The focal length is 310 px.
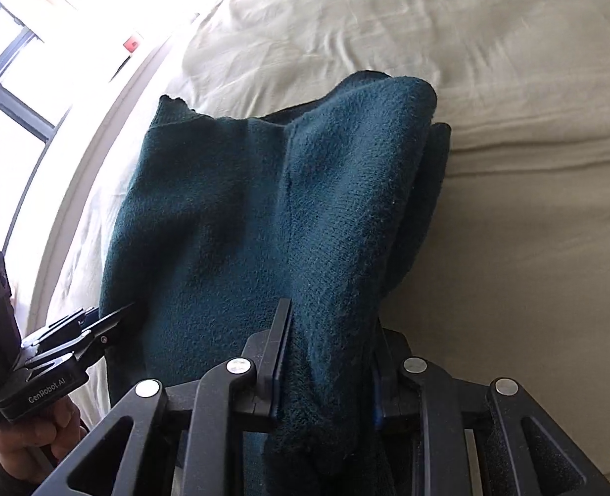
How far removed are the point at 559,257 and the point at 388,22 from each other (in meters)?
0.29

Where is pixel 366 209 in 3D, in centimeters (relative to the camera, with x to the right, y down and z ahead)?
(2.1, -1.3, 10.1)

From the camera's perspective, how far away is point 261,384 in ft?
0.25

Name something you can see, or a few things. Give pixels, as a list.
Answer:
- sweater [260, 216]

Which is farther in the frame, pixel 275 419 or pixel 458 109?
pixel 458 109

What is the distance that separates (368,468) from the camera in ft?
0.26

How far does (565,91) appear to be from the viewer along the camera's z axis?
136 millimetres

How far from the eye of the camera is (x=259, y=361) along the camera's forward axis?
0.09 m

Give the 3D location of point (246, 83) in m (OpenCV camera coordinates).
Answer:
(-0.077, -0.203, 0.337)

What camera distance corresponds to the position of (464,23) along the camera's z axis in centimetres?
20.5

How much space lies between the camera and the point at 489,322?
5.07 inches

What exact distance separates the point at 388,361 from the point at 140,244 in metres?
0.19

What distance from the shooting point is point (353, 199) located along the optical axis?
0.355 feet

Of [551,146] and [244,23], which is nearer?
[551,146]

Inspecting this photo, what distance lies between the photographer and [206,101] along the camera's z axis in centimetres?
37.8

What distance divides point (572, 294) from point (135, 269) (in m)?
0.27

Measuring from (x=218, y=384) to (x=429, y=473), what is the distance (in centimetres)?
5.4

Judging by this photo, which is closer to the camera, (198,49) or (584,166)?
(584,166)
